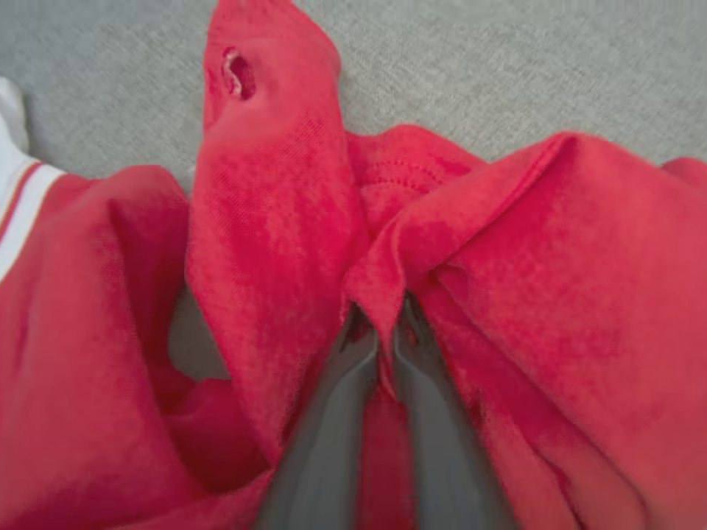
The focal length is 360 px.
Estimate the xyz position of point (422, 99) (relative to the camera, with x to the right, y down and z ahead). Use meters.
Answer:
(0.023, -0.056, 0.121)

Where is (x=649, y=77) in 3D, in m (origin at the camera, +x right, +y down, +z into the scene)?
(0.107, -0.068, 0.122)

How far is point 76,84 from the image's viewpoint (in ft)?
0.420

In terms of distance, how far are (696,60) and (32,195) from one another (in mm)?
243

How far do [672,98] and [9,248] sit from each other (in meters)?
0.233

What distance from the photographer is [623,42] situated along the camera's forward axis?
0.127 metres

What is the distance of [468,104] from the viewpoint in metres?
0.119

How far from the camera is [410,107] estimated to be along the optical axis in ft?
0.398

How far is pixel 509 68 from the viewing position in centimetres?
12.2

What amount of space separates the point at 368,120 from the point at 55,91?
111 mm

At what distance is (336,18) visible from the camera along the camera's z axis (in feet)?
0.430

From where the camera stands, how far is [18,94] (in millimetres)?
129

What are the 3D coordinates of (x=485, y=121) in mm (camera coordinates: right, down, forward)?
(44, -47, 117)

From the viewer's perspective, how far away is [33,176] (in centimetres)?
12.1

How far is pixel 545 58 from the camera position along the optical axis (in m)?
0.123

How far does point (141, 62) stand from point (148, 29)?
0.046 feet

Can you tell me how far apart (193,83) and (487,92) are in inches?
4.00

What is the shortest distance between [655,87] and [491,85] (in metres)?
0.061
